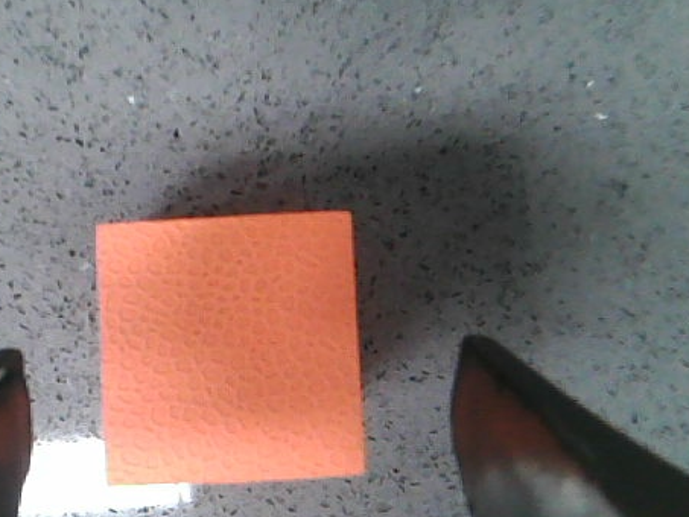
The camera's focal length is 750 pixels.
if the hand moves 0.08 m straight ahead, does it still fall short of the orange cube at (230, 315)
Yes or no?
no
